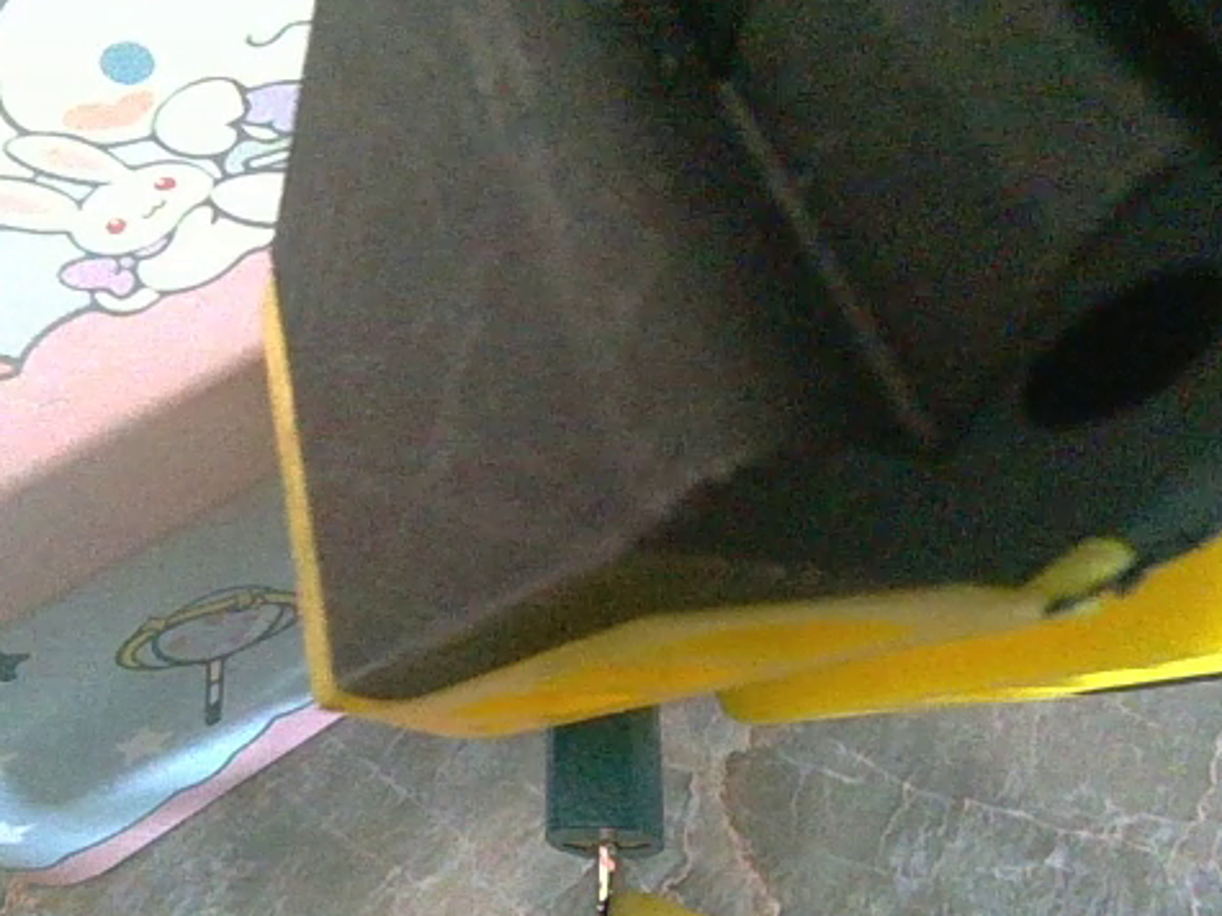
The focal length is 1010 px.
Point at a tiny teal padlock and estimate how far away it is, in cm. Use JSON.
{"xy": [605, 786], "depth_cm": 9.2}
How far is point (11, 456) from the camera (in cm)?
8.1
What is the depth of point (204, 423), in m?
0.088
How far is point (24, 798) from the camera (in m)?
0.112
